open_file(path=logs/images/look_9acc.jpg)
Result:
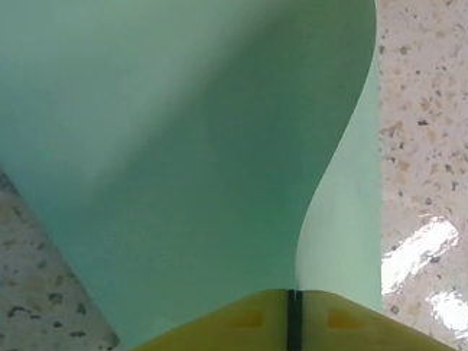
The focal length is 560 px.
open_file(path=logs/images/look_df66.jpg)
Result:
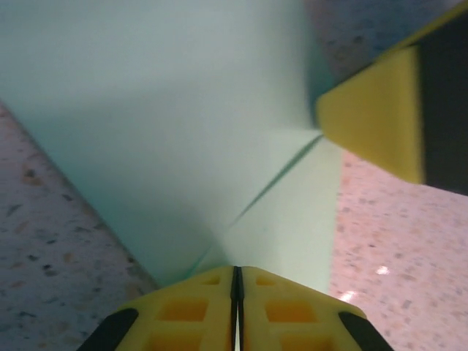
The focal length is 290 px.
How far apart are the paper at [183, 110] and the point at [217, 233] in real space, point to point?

About 41 millimeters, straight-line.

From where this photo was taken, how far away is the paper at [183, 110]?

Approximately 87 millimeters.

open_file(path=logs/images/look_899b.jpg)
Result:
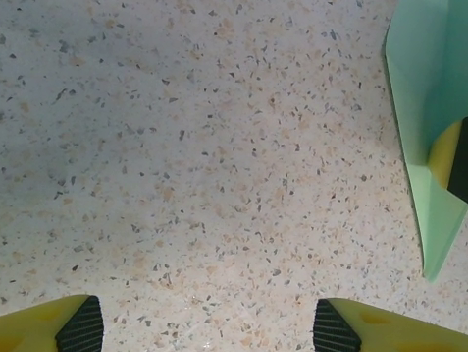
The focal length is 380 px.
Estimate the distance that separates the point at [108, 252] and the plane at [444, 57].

roughly 224 millimeters

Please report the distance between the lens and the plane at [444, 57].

Roughly 240 millimeters from the viewpoint.

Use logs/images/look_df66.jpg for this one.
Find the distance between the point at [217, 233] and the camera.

Depth: 96 millimeters.

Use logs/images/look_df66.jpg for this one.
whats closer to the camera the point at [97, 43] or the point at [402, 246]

That's the point at [97, 43].

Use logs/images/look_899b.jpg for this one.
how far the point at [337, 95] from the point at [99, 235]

About 133 millimeters apart.

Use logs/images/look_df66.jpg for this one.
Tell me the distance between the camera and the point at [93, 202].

Depth: 78 millimeters.

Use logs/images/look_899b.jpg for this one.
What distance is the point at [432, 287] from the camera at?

236 millimeters.

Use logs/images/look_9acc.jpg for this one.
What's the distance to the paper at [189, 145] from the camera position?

It's 137 millimeters away.

